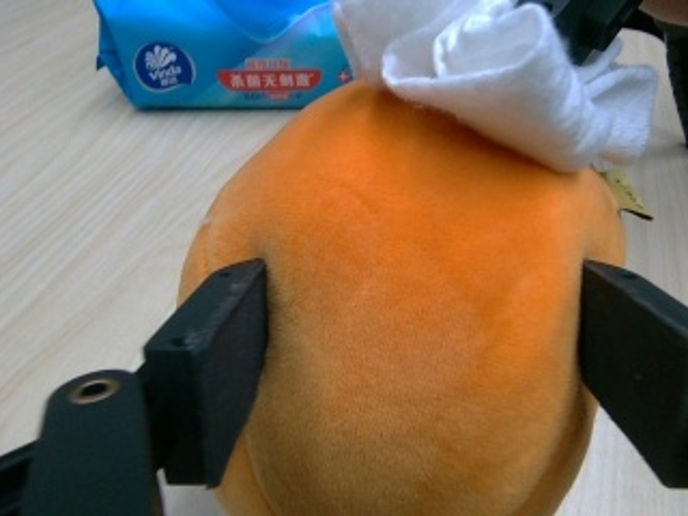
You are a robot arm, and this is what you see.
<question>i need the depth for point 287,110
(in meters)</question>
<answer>0.303 m</answer>
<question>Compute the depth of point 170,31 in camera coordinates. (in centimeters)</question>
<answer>26.7 cm</answer>
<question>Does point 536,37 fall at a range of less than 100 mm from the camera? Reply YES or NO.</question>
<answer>YES</answer>
